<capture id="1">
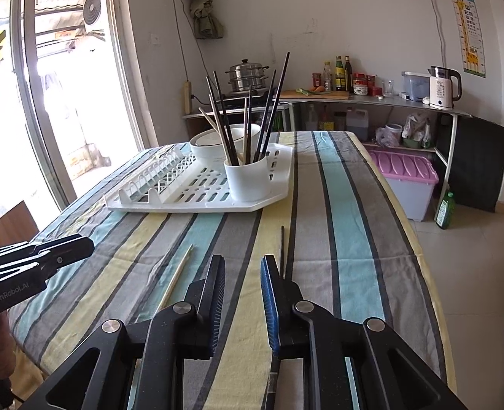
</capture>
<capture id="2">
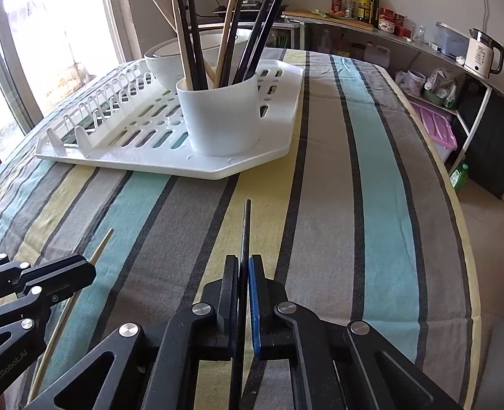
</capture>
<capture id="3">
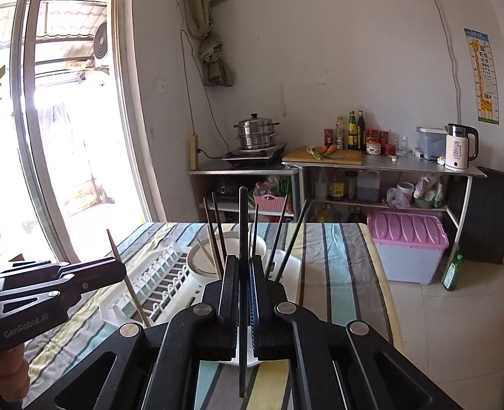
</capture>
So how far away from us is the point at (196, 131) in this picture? 151.0 centimetres.
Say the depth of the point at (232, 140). 178.9 centimetres.
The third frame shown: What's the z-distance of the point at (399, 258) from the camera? 109.3 centimetres.
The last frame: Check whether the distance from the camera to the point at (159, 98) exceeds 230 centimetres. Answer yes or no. No.
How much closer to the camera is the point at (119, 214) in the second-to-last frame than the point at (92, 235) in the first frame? 17.8 centimetres.
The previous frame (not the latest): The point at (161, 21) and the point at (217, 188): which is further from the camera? The point at (161, 21).
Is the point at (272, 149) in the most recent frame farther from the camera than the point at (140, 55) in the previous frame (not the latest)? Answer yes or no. Yes.
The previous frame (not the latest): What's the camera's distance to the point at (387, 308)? 11.8 centimetres.
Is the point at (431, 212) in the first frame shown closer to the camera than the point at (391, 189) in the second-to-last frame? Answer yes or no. No.
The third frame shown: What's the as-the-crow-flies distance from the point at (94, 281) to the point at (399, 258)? 136.3 centimetres.
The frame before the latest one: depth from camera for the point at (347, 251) 14.5 centimetres.
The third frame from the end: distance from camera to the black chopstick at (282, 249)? 27.6 centimetres.
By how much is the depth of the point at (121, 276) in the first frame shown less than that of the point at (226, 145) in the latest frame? 156.0 centimetres.
